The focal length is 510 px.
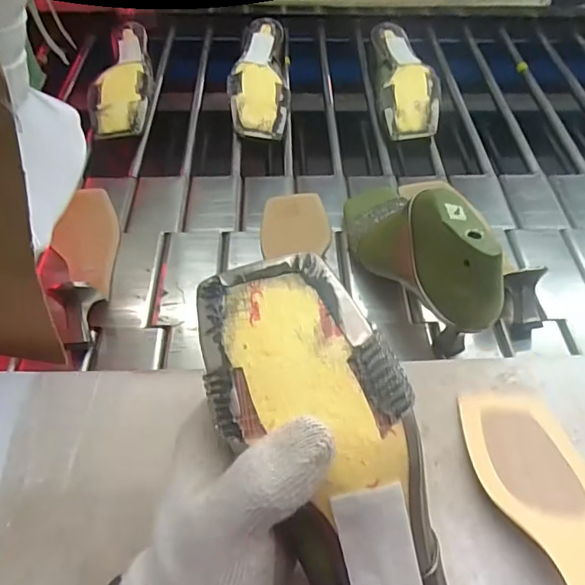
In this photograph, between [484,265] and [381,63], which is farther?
[381,63]

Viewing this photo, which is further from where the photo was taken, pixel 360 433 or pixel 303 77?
pixel 303 77

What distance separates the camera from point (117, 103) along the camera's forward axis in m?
0.653

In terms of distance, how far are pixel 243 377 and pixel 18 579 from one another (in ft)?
0.708

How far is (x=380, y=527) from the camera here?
0.213 metres

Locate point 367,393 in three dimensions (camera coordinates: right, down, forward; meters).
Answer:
(0.031, 0.043, 0.215)

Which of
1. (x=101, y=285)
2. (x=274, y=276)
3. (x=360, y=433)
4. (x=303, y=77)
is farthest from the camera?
(x=303, y=77)

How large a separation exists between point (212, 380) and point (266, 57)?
24.23 inches

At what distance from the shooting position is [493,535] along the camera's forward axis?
0.329m

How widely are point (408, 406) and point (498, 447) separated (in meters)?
0.182

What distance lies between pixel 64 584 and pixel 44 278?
1.007ft

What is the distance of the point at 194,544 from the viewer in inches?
8.08

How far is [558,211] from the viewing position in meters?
0.603

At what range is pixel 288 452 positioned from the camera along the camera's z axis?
0.631 ft

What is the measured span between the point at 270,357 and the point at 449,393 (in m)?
0.213

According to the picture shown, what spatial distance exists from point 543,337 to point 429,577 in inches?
13.57

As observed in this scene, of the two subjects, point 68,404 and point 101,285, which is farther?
point 101,285

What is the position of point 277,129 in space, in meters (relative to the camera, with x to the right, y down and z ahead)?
(-0.019, -0.212, 0.667)

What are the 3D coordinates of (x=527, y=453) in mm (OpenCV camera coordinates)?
(163, 112, 355)

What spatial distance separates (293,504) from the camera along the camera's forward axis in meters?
0.194

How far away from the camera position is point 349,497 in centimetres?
20.9

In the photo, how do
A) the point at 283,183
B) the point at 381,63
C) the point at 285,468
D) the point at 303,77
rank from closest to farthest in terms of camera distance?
the point at 285,468 → the point at 283,183 → the point at 381,63 → the point at 303,77

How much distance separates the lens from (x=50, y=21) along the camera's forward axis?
65.1cm
